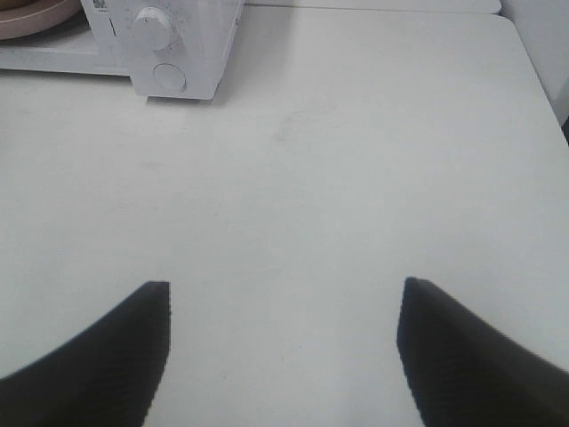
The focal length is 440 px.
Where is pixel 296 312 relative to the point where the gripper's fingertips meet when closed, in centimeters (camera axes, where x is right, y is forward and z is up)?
(0.9, 23.8, -6.3)

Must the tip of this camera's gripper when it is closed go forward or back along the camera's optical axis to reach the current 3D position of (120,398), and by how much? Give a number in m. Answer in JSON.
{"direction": "back", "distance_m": 0.034}

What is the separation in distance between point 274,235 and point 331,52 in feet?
0.993

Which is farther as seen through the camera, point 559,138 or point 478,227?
point 559,138

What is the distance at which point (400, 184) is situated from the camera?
0.447 metres

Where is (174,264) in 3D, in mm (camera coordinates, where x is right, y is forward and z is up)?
(-96, 388, -60)

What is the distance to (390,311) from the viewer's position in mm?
359

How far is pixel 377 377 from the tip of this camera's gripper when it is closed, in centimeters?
23.8

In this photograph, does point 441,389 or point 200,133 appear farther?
point 200,133

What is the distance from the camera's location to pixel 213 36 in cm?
48.2

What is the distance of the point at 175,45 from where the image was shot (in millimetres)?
455

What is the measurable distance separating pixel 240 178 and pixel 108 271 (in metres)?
0.151

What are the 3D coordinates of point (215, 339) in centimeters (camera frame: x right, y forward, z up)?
(-5.4, 34.5, -11.1)

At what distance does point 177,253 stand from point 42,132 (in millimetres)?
235

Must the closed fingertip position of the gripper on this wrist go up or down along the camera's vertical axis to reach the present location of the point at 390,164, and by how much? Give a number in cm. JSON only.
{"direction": "up", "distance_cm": 6.5}

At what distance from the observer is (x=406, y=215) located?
16.58 inches

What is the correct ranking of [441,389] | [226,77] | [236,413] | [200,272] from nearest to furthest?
1. [441,389]
2. [236,413]
3. [200,272]
4. [226,77]

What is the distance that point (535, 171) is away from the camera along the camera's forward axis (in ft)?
1.505

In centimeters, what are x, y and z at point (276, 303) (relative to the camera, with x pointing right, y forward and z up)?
(-0.6, 36.3, -8.8)

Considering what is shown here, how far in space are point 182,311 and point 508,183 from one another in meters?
0.335

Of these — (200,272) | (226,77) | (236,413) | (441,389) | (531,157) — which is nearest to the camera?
(441,389)

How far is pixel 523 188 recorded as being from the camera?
44.3cm

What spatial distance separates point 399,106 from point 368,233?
193mm

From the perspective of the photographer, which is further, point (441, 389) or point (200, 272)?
point (200, 272)

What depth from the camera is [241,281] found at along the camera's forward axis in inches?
14.83

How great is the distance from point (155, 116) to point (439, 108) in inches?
13.05

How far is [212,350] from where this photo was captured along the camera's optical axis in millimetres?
340
